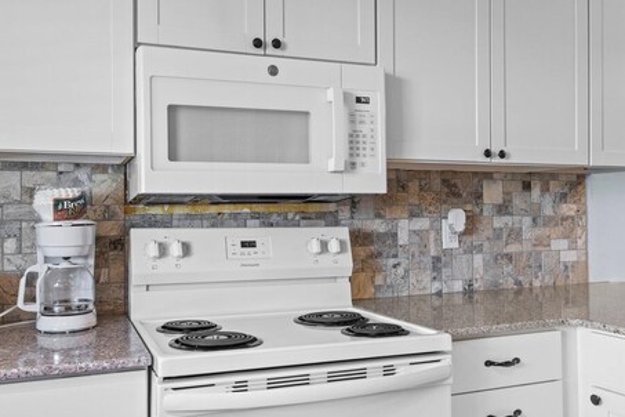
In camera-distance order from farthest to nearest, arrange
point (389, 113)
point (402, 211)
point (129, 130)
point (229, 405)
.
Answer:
point (402, 211) → point (389, 113) → point (129, 130) → point (229, 405)

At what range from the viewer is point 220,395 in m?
1.35

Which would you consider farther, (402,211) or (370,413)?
(402,211)

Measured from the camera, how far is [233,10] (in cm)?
183

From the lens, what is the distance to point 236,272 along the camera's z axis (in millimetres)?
1973

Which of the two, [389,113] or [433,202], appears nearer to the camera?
[389,113]

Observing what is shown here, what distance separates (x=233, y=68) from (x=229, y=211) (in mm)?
558

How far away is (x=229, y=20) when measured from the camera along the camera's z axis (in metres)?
1.82

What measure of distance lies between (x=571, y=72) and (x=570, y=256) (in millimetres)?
841

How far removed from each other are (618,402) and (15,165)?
195 centimetres

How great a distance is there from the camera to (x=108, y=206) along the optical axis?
198 cm

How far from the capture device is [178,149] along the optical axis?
5.63 ft

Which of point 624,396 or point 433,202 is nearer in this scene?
point 624,396

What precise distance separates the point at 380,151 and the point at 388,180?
0.47 metres

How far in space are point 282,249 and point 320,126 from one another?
17.6 inches

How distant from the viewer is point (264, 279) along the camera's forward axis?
6.63ft

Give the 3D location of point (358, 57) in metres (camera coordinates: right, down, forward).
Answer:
(0.15, -0.49, 1.99)

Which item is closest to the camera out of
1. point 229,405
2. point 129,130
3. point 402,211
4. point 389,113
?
point 229,405

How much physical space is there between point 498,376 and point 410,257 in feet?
2.27

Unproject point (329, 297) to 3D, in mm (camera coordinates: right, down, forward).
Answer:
(56, 308, 2101)

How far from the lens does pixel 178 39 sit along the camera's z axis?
1.76 metres

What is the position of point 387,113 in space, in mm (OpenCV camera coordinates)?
(244, -311, 2032)

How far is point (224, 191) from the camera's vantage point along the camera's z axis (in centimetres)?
174
